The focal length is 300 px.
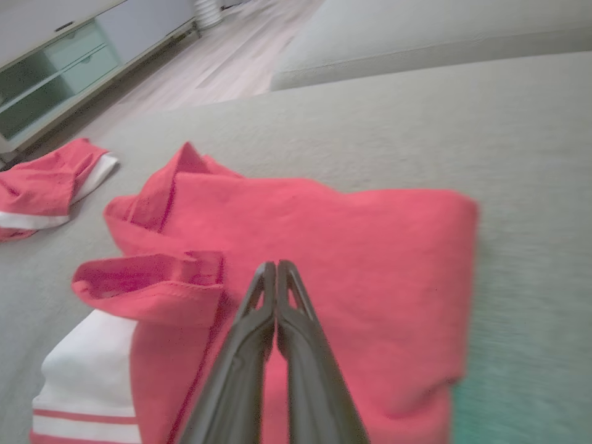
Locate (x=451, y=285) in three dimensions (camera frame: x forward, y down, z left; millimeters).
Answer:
(118, 24, -59)

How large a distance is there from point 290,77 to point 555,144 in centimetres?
46.1

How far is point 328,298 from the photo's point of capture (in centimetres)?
12.3

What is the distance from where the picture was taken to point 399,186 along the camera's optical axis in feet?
0.645

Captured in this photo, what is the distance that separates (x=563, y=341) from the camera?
117 mm

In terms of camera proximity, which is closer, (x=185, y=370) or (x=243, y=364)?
(x=243, y=364)

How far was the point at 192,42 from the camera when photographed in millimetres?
2783

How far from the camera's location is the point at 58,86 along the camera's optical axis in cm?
183.7

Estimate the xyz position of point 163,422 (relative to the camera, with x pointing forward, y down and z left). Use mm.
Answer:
(116, 84, 55)

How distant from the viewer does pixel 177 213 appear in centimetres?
17.6

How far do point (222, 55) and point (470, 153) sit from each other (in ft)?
7.572

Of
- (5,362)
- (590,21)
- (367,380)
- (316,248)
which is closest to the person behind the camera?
(367,380)

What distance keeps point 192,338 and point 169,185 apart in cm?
9.7

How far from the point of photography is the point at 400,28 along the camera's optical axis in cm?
49.8

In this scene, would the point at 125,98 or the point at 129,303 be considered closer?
the point at 129,303

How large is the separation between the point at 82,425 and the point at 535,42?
0.611m

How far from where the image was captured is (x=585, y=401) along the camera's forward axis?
0.104 meters

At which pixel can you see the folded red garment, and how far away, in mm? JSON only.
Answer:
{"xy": [346, 246], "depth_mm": 129}
